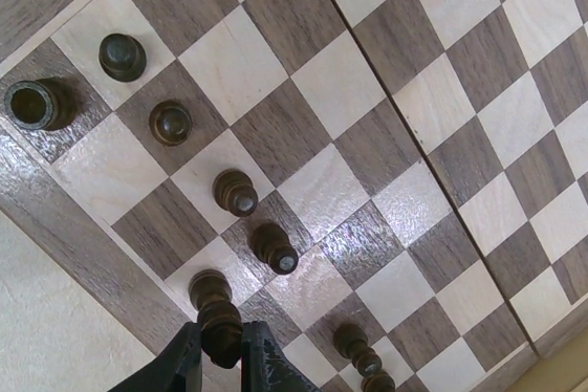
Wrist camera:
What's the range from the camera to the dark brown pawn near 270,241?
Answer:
177 millimeters.
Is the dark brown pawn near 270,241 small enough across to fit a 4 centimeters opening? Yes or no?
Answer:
Yes.
